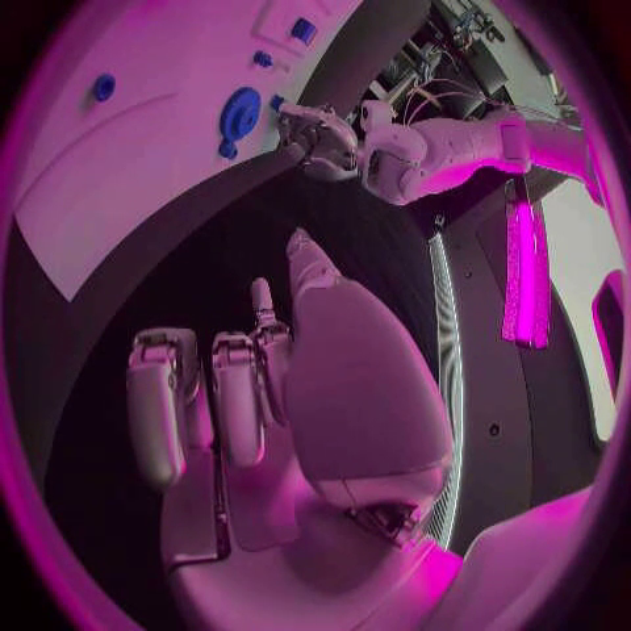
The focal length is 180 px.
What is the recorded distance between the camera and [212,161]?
0.18m

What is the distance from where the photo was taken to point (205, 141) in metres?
0.15

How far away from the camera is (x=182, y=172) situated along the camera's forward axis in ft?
0.50

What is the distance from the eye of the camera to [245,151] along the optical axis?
0.23m

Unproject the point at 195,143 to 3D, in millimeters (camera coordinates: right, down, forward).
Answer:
(-129, -155, 139)

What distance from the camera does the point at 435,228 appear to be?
2162 millimetres

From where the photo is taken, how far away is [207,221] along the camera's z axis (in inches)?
11.57

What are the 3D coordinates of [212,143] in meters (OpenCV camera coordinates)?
(-0.122, -0.172, 0.162)

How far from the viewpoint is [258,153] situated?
10.61 inches

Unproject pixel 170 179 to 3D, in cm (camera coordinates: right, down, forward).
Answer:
(-15.9, -12.4, 14.2)

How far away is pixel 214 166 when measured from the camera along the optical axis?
0.649 ft

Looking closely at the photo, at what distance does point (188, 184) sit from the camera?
176mm
